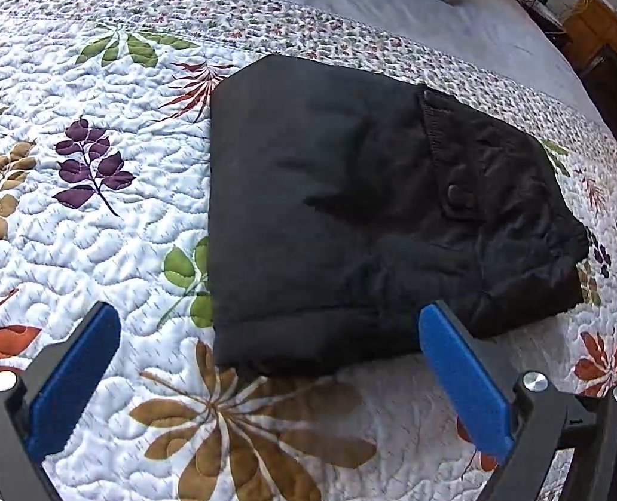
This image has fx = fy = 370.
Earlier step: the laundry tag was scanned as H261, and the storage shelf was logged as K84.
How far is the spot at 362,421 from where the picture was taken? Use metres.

About 0.216 metres

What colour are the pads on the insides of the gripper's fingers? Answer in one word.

Blue

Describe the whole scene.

A folded dark garment with a flapped pocket lies on a white quilted cover printed with colourful leaves. The two blue-padded fingers of a gripper reach in from the lower left and lower right. A plain pale surface and some brown items are partly visible at the top right.

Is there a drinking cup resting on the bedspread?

No, there isn't.

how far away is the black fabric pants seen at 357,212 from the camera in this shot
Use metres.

About 0.202 metres

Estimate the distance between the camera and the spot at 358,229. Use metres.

About 0.198 metres

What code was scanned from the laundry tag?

H261

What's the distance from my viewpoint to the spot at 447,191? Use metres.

About 0.229 metres

